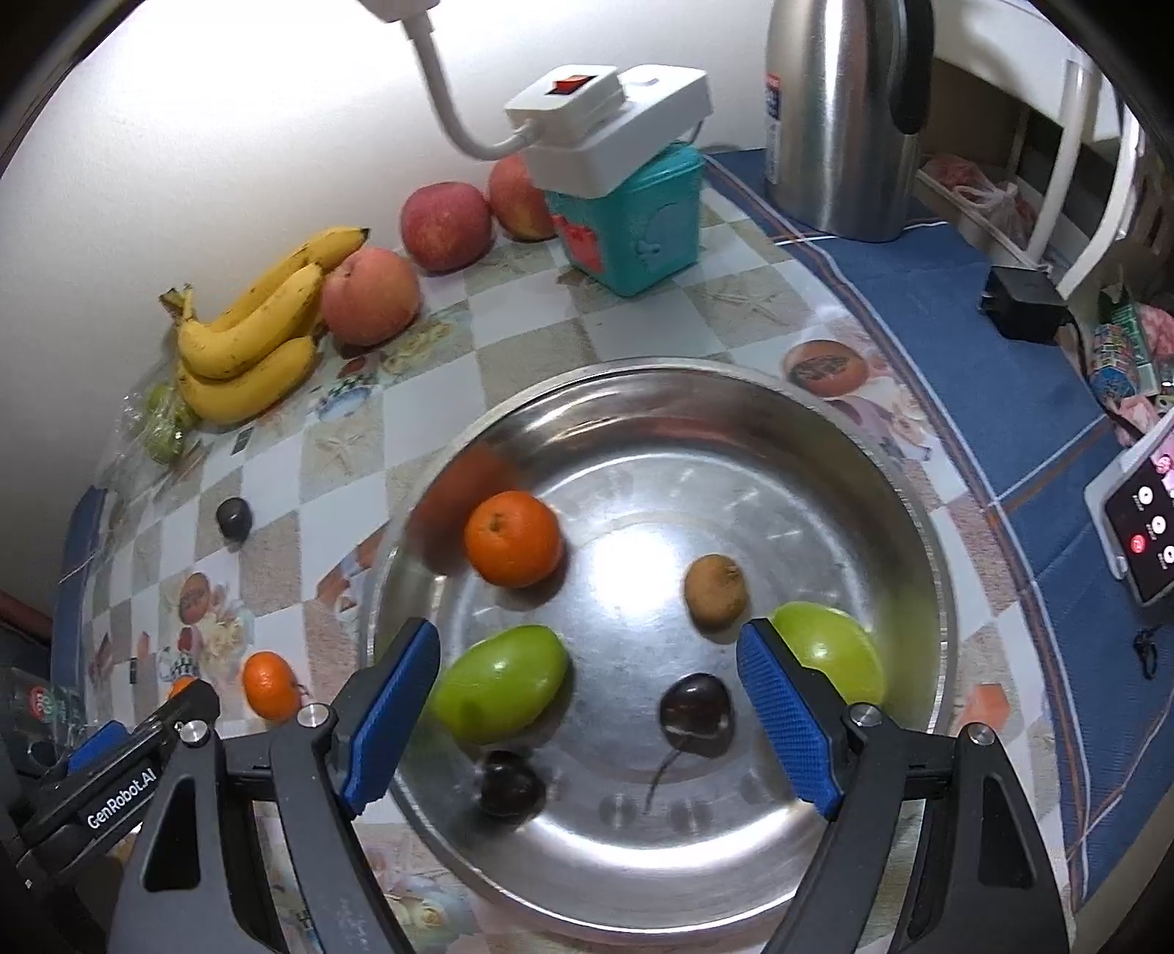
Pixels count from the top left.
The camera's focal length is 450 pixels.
[request] Would a block dropped immediately to the image-right of the dark fruit @ [511, 787] crowd the space between the dark fruit @ [511, 787] and the small brown round fruit @ [715, 584]?
(A) no
(B) yes
[reply] (B)
[request] If the items were listed from top to bottom as they appear in the image, would the dark fruit @ [511, 787] come before the small brown round fruit @ [715, 584]?
(A) no
(B) yes
[reply] (A)
[request] If someone meant to list the small brown round fruit @ [715, 584] and the dark fruit @ [511, 787] from right to left but mistakenly went left to right, which would they name first, the dark fruit @ [511, 787] or the small brown round fruit @ [715, 584]?
(A) the small brown round fruit
(B) the dark fruit
[reply] (B)
